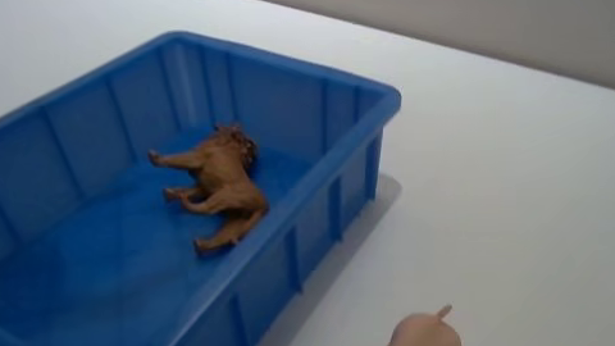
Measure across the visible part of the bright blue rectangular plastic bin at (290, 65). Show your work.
Physical size ≈ 18.1 cm
Edge pixels: (22, 108), (281, 310)
Apparent size = sqrt((281 - 22)^2 + (310 - 108)^2) = 328 px
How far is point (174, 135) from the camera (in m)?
0.377
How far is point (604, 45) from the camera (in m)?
0.454
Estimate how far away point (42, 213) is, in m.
0.300
